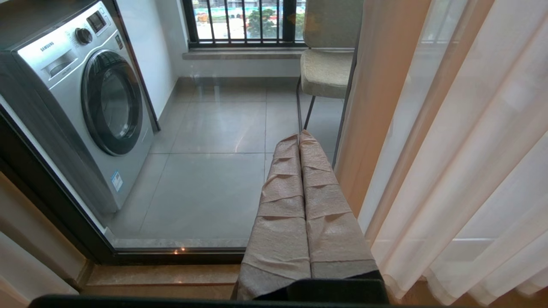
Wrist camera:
Q: When you look at this picture and think about how far things are from the camera, which would you say is nearer, the surface at column 7, row 122 or the surface at column 281, row 39?
A: surface at column 7, row 122
Q: Need depth of the surface at column 186, row 14 from the camera. (in centimetres) Number only.
A: 187
Q: please estimate depth for the surface at column 268, row 92
(in centimetres) Number only.
A: 204
Q: Give me the range from the camera to the surface at column 208, row 99. (in centimetres) Number only.
A: 200
Q: What is the depth value of the surface at column 244, row 98 (centimetres)? Number only.
A: 201
Q: What is the distance between the camera and the surface at column 159, row 34 (centimetres)? Number only.
A: 179
